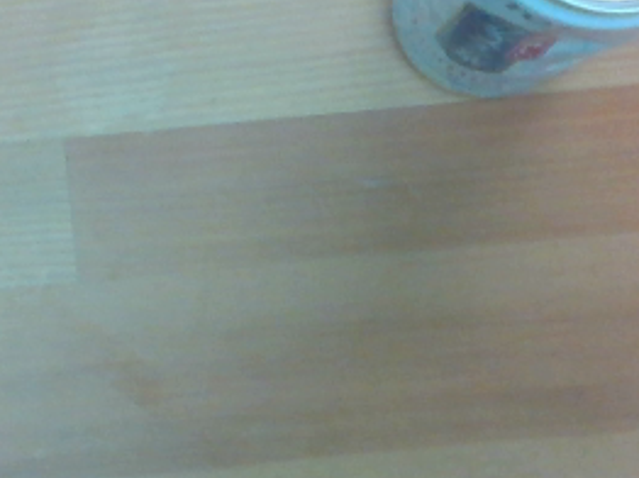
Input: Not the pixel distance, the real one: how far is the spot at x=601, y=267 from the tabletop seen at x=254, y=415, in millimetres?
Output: 106
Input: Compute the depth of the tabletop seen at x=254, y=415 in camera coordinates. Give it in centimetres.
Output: 41.8
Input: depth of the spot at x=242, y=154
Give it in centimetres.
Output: 42.0
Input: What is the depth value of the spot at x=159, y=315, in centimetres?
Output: 41.7
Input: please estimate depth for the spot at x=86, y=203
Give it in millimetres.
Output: 416
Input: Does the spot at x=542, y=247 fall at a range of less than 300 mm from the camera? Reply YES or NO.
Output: NO
